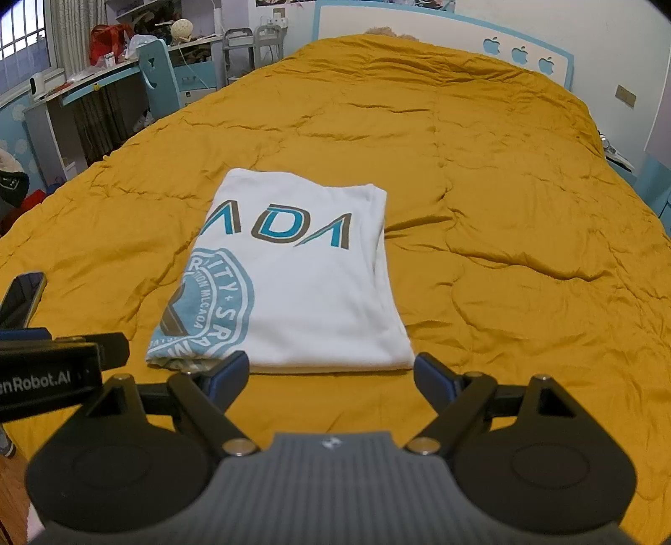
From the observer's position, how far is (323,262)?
344mm

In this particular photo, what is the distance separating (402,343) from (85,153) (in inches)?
111.52

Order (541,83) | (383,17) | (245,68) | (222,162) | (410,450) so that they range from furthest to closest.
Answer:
(245,68) > (383,17) > (541,83) > (222,162) > (410,450)

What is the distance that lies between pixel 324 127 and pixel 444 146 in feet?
0.97

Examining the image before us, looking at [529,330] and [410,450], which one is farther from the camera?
[529,330]

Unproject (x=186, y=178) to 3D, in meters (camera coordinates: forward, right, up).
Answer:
(0.509, -0.267, 0.190)

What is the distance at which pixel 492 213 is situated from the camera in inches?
18.99

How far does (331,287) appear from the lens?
12.69 inches

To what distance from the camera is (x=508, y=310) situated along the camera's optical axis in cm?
34.4

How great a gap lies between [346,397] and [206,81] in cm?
204.1

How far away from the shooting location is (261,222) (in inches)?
15.92

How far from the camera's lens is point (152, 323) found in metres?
0.30

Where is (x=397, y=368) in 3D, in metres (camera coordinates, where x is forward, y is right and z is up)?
(0.284, 0.060, -0.079)

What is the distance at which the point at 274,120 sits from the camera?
0.74 m

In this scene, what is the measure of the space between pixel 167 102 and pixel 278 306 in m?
1.26

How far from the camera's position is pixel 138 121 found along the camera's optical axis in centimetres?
205.4

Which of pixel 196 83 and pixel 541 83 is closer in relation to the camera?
pixel 541 83
